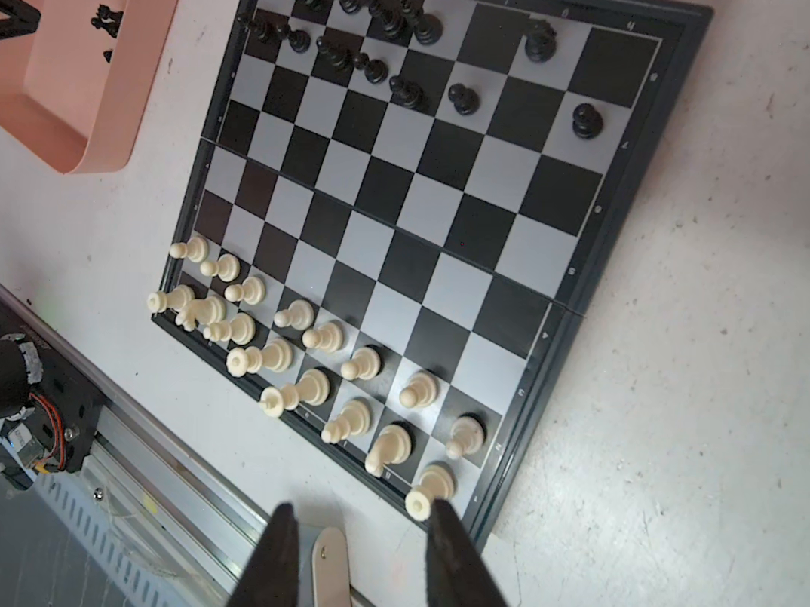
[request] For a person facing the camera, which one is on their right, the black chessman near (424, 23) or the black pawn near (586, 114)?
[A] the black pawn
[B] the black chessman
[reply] B
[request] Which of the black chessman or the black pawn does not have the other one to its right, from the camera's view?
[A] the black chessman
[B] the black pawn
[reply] B
